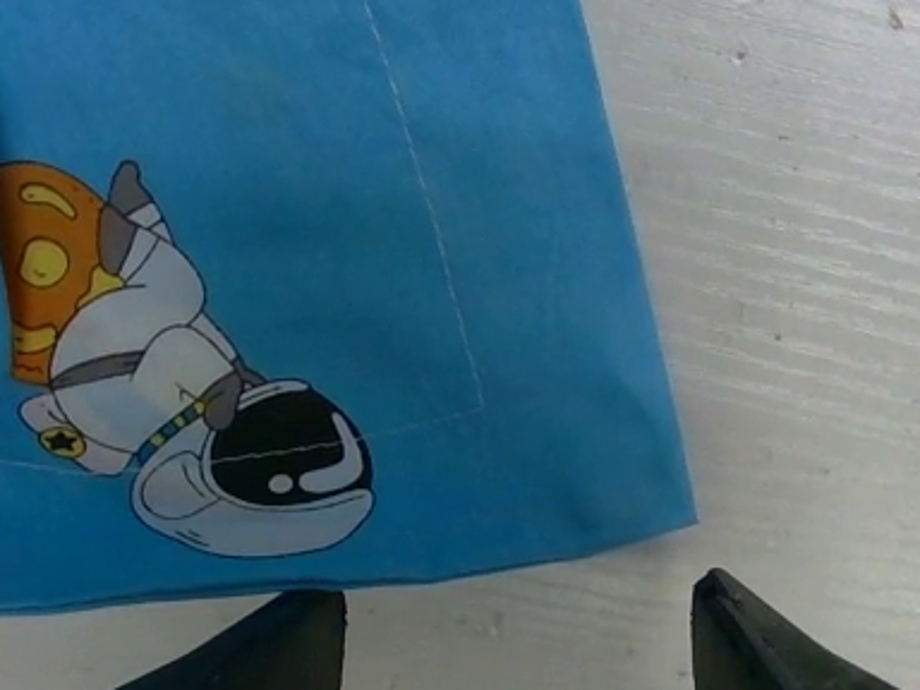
(1) Sideways adjustment for the cloth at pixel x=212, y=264?
Solution: 0.049 m left
(2) How far is the cloth in front of your fingers, counting only the direction they point?
Solution: About 0.043 m
